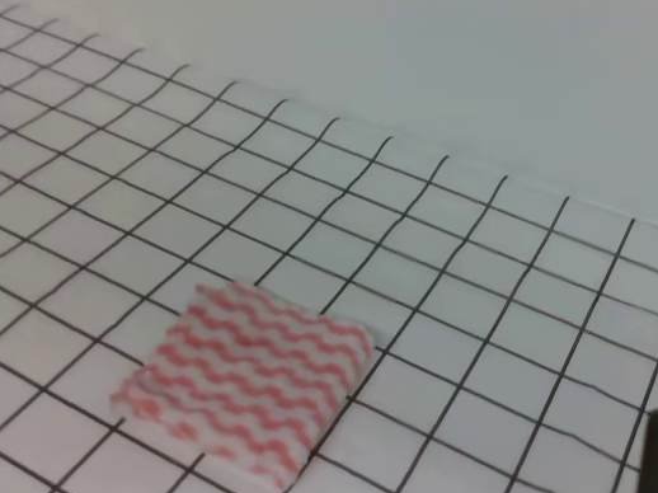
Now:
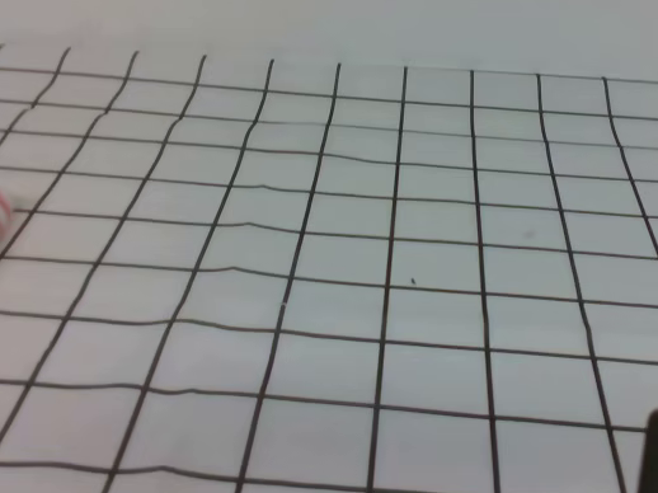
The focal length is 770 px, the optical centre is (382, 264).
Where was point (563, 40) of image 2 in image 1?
out of view
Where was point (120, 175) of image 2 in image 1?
[464, 328]
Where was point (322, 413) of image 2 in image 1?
out of view
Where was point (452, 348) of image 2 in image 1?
out of view
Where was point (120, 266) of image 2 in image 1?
[448, 446]
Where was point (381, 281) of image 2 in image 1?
out of view
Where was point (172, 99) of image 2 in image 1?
[526, 240]
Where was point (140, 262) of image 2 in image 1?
[466, 447]
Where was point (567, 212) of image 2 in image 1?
out of view
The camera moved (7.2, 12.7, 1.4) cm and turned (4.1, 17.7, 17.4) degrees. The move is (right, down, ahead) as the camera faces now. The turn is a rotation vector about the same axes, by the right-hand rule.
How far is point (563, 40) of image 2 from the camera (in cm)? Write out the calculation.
In image 1: out of view, so can't triangulate
Estimated depth ≈ 55.8 cm
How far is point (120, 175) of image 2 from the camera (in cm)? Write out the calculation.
In image 1: (464, 328)
Lens distortion: small
Without the rotation = (464, 328) rotated by (-4.1, -17.7, -17.4) degrees = (251, 393)
Parallax in y = 393 - 175 = 218 px
Pixels from centre = 393 - 264 = 129 px
Depth = (focal length · move down - pixels from centre · move ahead) / parallax = (770 · 12.7 - 129 · 1.4) / 218 = (9779 - 180.6) / 218 = 9598.4 / 218 = 44.0 cm
